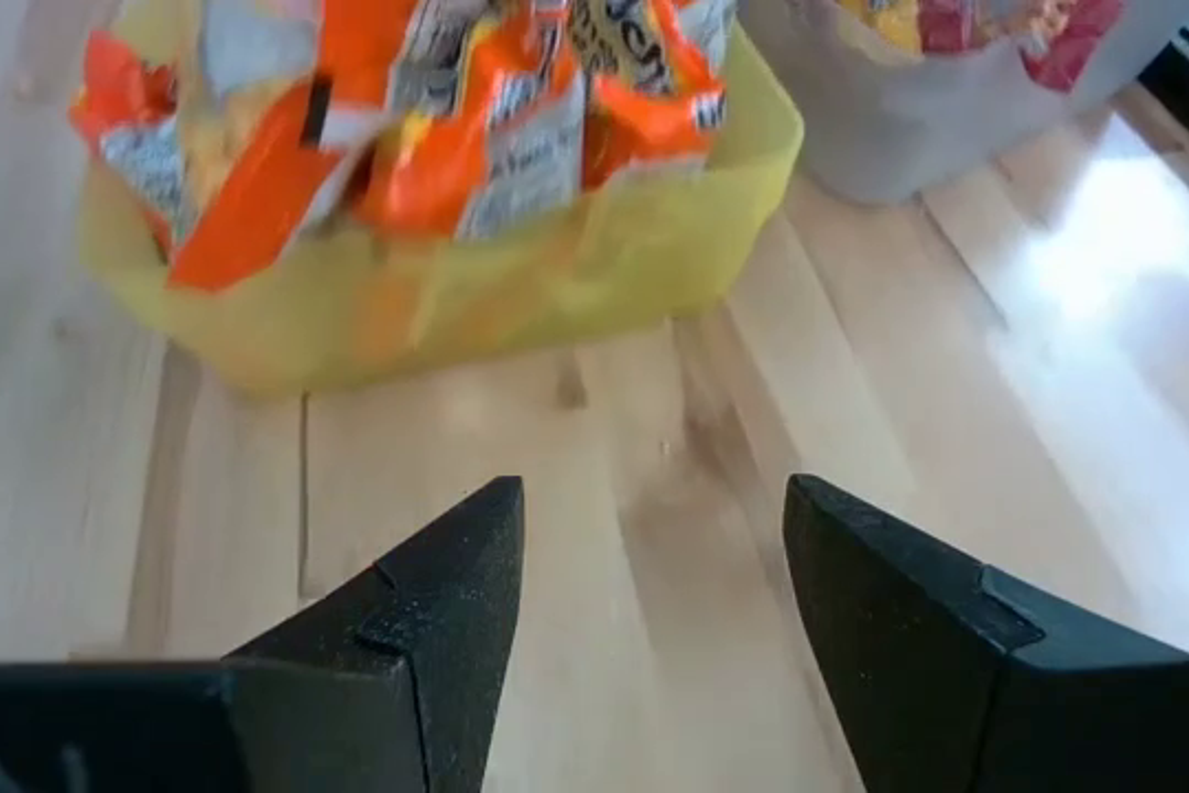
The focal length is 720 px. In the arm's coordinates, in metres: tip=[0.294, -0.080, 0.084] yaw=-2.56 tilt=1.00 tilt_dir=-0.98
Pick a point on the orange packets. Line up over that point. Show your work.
Orange packets: pixel (432, 111)
Where the gripper would land: (647, 675)
Offset right in the image ≈ -0.044 m
Offset up in the image ≈ 0.078 m
Image right, in the arm's axes = (cos(yaw), sin(yaw)) = (cos(-2.56), sin(-2.56)) = (-0.836, -0.549)
Image up, in the arm's axes = (-sin(yaw), cos(yaw)) = (0.549, -0.836)
Move = offset right × image right + offset up × image up = -0.044 × (-0.836, -0.549) + 0.078 × (0.549, -0.836) = (0.080, -0.041) m
Goal = tip + move = (0.294, -0.080) + (0.080, -0.041) = (0.374, -0.121) m
Length of the move = √(0.080² + (-0.041)²) = 0.090 m
Lined up already (within 0.02 m)? 0.090 ≥ 0.02, so no
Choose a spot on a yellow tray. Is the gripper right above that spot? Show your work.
Yellow tray: pixel (542, 278)
Where the gripper would land: (647, 675)
Offset right in the image ≈ -0.029 m
Offset up in the image ≈ 0.097 m
Image right, in the arm's axes = (cos(yaw), sin(yaw)) = (cos(-2.56), sin(-2.56)) = (-0.836, -0.549)
Image up, in the arm's axes = (-sin(yaw), cos(yaw)) = (0.549, -0.836)
Move = offset right × image right + offset up × image up = -0.029 × (-0.836, -0.549) + 0.097 × (0.549, -0.836) = (0.077, -0.065) m
Goal = tip + move = (0.294, -0.080) + (0.077, -0.065) = (0.371, -0.145) m
Length of the move = √(0.077² + (-0.065)²) = 0.101 m
Lined up (within 0.02 m)? 0.101 ≥ 0.02, so no
